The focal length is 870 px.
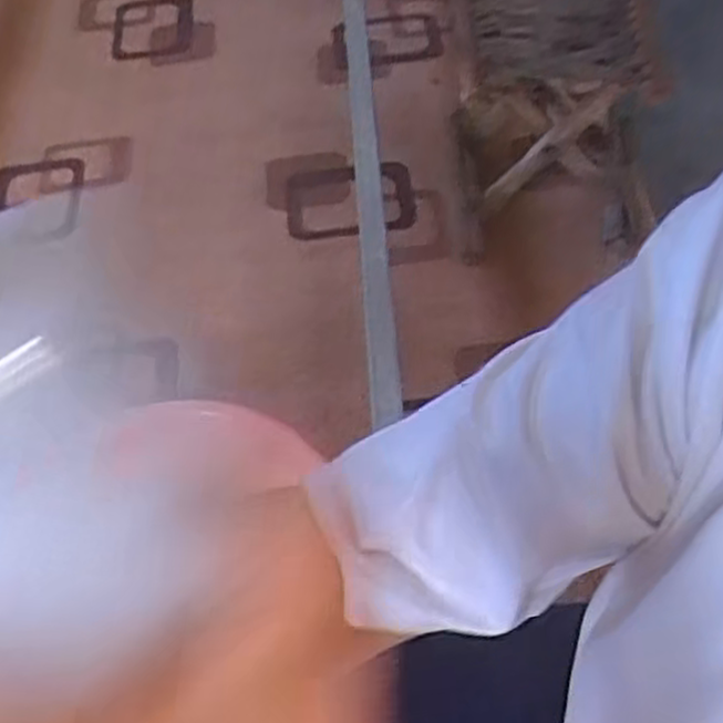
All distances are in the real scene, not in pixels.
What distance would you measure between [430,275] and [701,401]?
96.2 cm

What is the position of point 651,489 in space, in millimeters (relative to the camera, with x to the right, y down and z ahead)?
(78, 35, 231)

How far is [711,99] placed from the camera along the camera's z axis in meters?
1.228

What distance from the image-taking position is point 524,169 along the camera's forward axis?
1110 mm

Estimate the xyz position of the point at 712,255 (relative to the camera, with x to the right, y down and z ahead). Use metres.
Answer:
(0.090, -0.027, 0.220)

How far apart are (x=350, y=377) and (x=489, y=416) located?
0.855 metres

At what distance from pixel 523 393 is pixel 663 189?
3.604ft

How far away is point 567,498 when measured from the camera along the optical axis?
0.241 meters

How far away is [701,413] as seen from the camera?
0.215 m

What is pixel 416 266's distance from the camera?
3.864ft

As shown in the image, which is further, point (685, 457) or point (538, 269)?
point (538, 269)

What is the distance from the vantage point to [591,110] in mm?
1055

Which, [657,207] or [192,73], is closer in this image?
[657,207]

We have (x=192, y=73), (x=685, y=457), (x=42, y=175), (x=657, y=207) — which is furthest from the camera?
(x=192, y=73)

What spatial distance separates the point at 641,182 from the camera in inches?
48.37

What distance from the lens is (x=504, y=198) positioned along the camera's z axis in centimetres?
117.4

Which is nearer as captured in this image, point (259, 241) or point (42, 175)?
point (259, 241)

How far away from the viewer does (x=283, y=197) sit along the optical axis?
4.398 feet

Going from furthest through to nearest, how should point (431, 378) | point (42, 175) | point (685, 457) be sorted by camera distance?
point (42, 175)
point (431, 378)
point (685, 457)

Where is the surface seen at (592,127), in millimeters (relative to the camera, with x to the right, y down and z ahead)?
(300, -303, 1128)

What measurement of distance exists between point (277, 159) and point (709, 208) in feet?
3.898

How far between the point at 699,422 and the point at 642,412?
0.051 feet

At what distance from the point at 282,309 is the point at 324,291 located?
0.218ft
